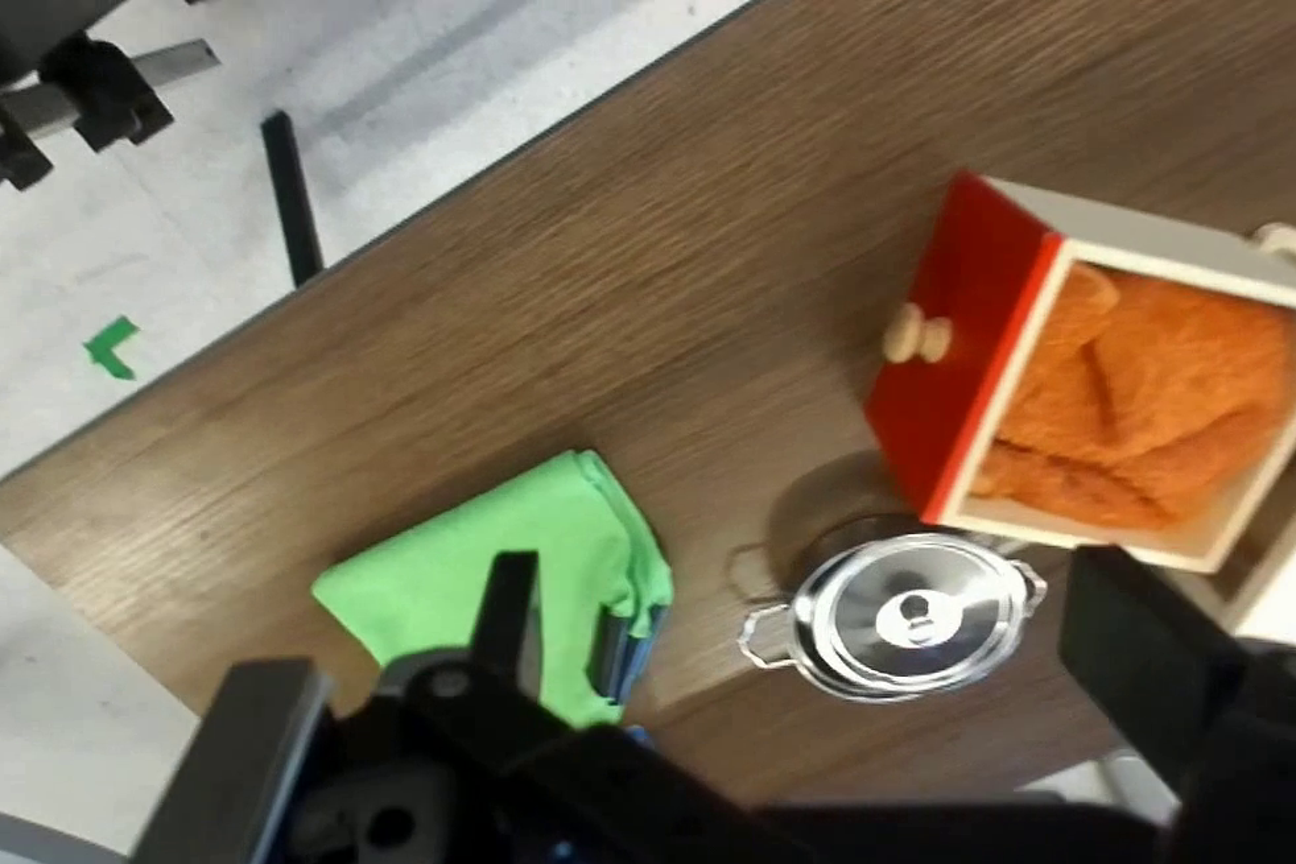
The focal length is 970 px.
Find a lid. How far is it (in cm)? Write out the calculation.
Location: (916, 615)
Opposite edges: (809, 623), (1027, 601)
Apparent size = sqrt((1027 - 809)**2 + (623 - 601)**2) = 219 px
Real size ~ 10.5 cm
Distance = focal length * real size / apparent size = 970 * 10.5 / 219 = 46.5 cm
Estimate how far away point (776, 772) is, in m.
0.559
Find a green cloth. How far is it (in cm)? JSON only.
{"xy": [400, 591], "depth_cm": 46.9}
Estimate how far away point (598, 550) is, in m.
0.464
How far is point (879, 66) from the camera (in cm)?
36.4
